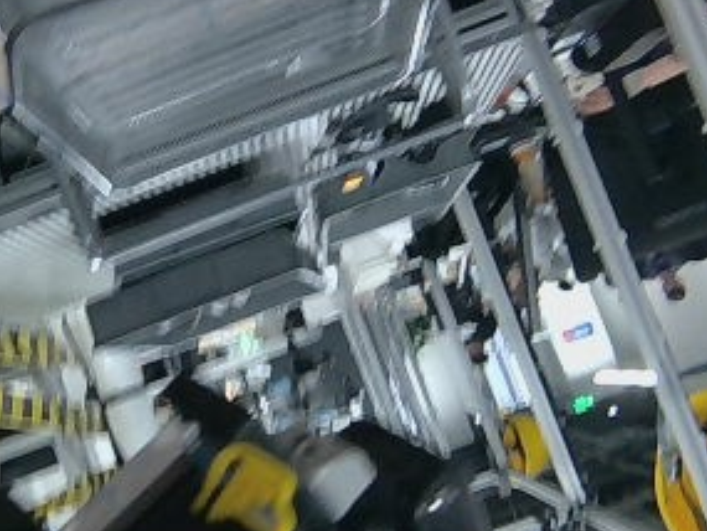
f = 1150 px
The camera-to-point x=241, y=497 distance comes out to 24.9 cm.
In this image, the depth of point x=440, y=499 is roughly 27.0 cm.
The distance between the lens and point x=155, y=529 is 24.9 cm.
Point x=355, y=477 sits 25.5 cm from the camera.
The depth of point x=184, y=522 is 24.9 cm.
